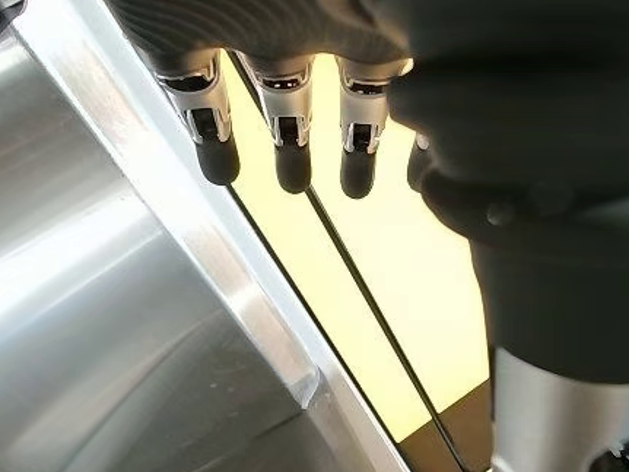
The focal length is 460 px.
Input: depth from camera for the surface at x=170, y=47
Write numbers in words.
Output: Nine centimetres.
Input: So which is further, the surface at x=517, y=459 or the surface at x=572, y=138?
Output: The surface at x=517, y=459.
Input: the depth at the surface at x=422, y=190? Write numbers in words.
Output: Seven centimetres.
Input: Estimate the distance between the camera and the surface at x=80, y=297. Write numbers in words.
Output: Twenty-six centimetres.
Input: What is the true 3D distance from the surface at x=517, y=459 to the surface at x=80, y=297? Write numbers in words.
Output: Twenty-five centimetres.
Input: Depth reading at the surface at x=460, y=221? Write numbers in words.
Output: Six centimetres.
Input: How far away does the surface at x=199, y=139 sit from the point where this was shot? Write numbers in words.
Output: Fifteen centimetres.
